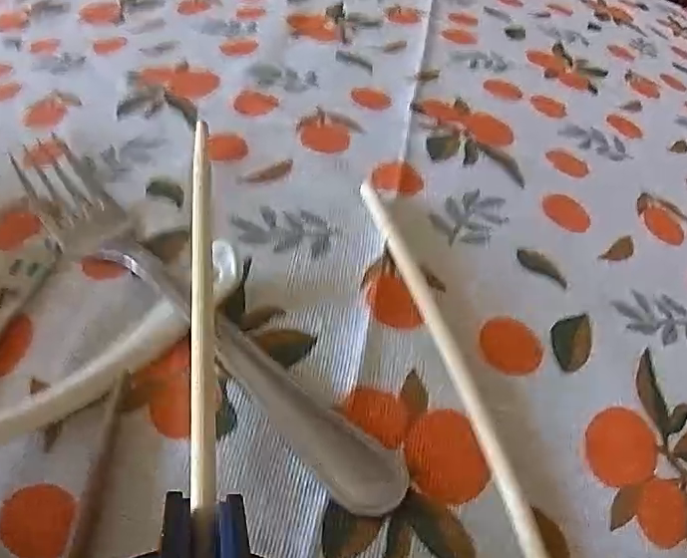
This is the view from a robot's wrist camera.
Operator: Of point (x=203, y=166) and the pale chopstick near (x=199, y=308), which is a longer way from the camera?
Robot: point (x=203, y=166)
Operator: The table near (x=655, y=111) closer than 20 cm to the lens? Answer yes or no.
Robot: No
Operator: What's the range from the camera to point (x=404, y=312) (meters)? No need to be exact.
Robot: 0.19
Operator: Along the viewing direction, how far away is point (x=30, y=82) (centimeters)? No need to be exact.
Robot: 28
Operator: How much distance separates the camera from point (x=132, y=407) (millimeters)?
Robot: 156
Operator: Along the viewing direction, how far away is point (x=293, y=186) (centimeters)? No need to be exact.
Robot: 23
